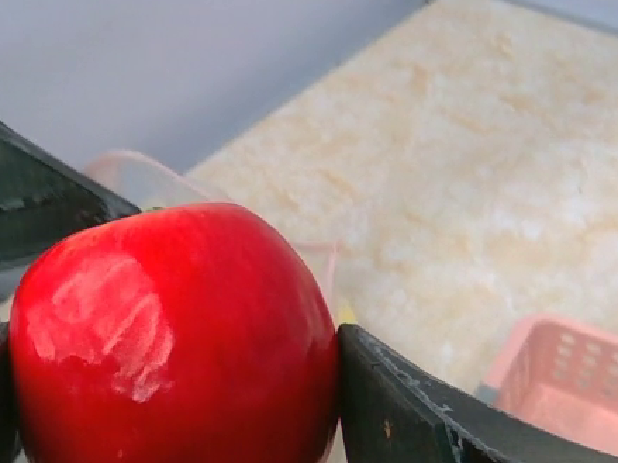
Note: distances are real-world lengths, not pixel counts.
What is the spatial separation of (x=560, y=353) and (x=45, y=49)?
537mm

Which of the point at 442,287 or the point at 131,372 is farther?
the point at 442,287

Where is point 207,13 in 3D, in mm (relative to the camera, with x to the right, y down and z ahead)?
(-118, -250, 697)

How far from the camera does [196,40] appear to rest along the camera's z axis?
2.314 ft

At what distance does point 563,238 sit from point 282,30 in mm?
420

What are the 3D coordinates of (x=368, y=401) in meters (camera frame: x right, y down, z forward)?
(0.011, 0.034, 0.123)

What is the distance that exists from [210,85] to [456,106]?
28.6 centimetres

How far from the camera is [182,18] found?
2.228 feet

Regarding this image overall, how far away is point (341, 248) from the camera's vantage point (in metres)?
0.597

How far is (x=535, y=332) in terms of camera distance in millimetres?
424

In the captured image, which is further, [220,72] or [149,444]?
[220,72]

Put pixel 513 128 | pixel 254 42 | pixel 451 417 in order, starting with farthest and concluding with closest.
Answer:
pixel 254 42 > pixel 513 128 > pixel 451 417

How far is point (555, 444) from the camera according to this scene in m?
0.088

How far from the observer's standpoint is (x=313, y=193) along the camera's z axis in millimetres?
649

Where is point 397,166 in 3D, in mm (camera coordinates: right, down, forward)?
(87, -66, 651)

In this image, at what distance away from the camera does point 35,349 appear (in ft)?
0.352

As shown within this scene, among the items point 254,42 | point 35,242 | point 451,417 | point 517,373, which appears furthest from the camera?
point 254,42

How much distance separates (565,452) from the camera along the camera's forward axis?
8.4 cm

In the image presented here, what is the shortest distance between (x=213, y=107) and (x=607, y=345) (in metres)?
0.524

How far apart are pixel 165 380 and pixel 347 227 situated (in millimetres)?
514

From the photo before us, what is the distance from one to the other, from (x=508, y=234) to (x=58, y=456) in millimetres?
517

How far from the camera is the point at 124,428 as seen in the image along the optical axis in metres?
0.101

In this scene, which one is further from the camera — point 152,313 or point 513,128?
point 513,128
